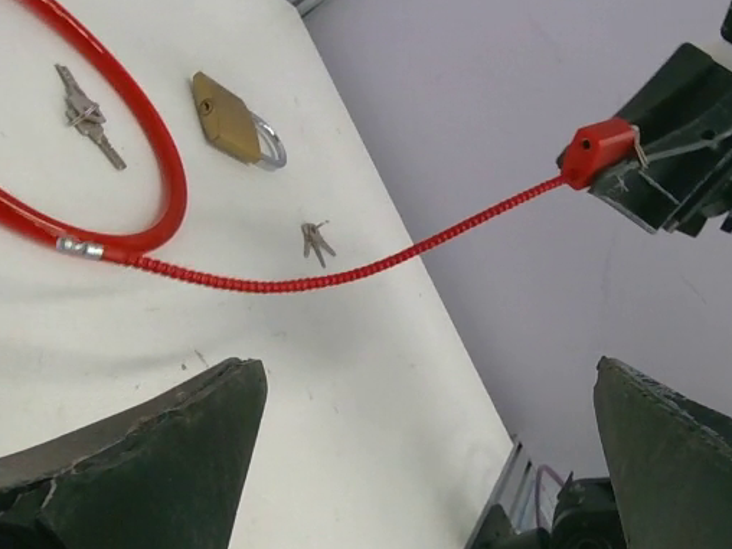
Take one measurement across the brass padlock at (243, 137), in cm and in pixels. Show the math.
True size ≈ 9.1 cm
Opposite edges: (192, 89), (275, 167)
Size in pixels = √((275 − 192)² + (167 − 89)²) = 114 px
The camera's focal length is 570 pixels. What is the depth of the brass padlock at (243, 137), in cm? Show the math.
Distance = focal length × true size / size in pixels = 570 × 9.1 / 114 = 45.5 cm
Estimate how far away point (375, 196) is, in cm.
74.0
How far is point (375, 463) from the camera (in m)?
0.445
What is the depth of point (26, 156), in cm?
28.4
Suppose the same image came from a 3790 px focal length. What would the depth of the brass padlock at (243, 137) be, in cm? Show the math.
Distance = focal length × true size / size in pixels = 3790 × 9.1 / 114 = 302.5 cm
